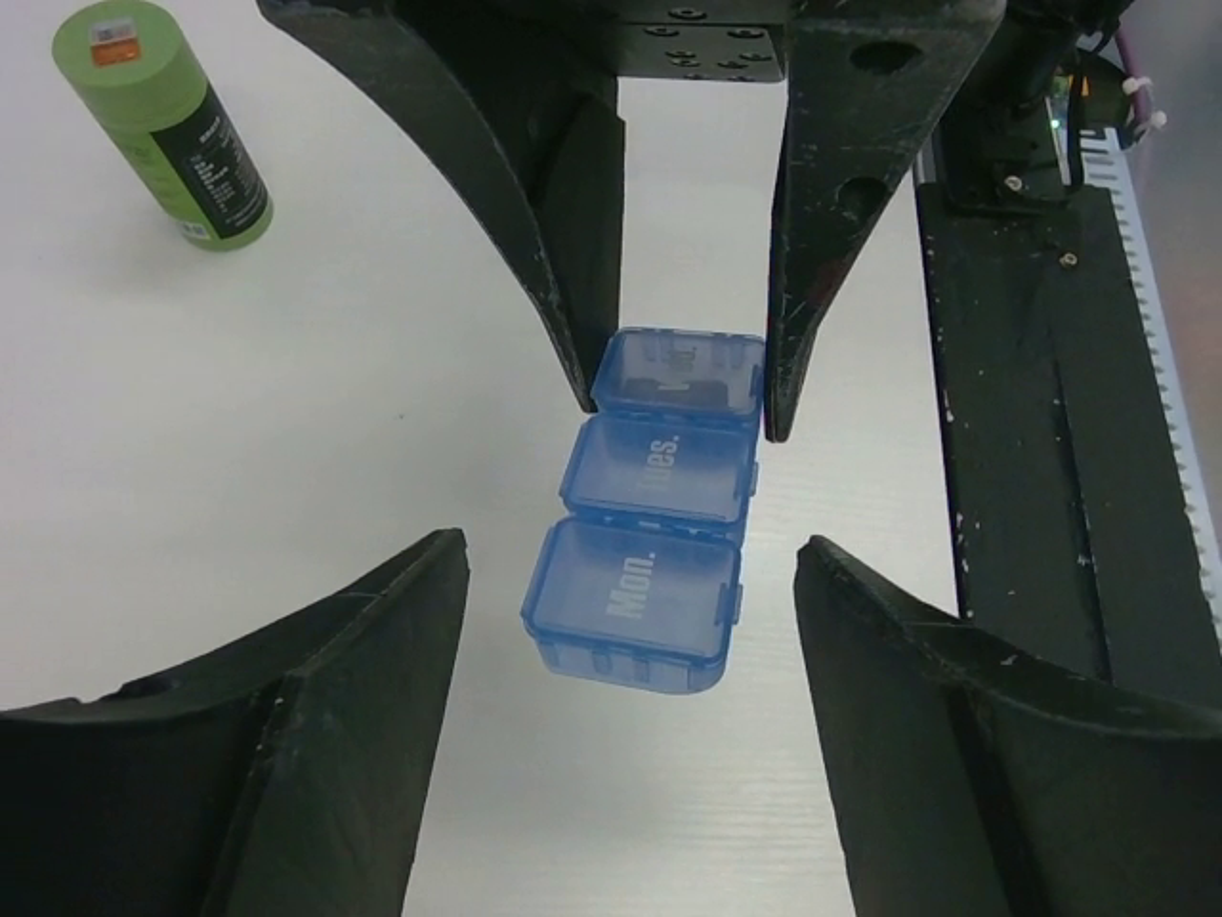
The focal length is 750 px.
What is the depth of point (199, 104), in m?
0.32
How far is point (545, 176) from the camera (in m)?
0.14
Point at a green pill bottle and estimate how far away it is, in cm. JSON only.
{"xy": [125, 56], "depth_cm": 29.9}
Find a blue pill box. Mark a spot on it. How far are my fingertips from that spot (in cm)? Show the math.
Where the fingertips would meet: at (625, 556), depth ≈ 14.9 cm
Blue pill box: at (631, 606), depth ≈ 14.0 cm
Forward = object depth - fingertip depth = 14.0 - 14.9 = -0.9 cm
Right of the fingertips ≈ 0.1 cm
Down from the fingertips ≈ 0.8 cm
Distance = √(forward² + right² + down²) = √((-0.9)² + 0.1² + 0.8²) = 1.2 cm
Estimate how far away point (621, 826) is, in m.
0.30
